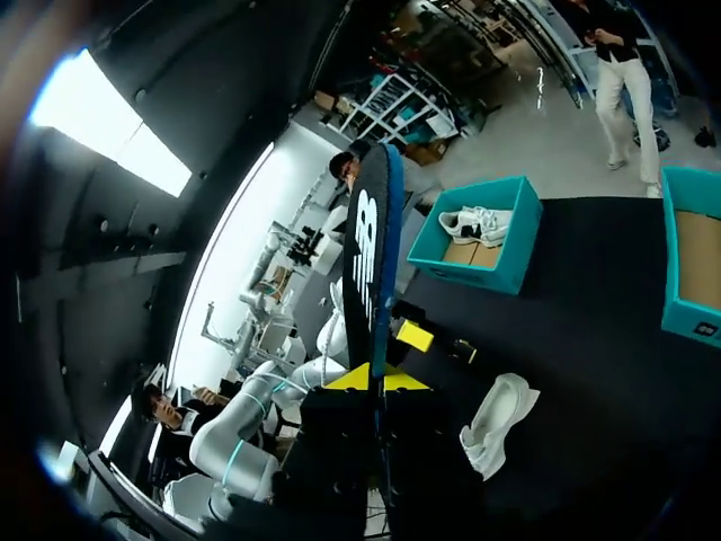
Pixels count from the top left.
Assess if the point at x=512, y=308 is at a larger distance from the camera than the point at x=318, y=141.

no

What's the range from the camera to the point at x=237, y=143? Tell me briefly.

The point at x=237, y=143 sits 11.7 feet from the camera.

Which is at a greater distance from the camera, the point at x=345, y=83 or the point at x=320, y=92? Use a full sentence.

Comparing the point at x=320, y=92 and the point at x=345, y=83, the more distant object is the point at x=320, y=92.

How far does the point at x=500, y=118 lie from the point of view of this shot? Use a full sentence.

The estimated depth of the point at x=500, y=118 from the camera is 7.6 feet.

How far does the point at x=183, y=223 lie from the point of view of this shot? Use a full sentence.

In this image, the depth of the point at x=183, y=223 is roughly 11.2 feet.

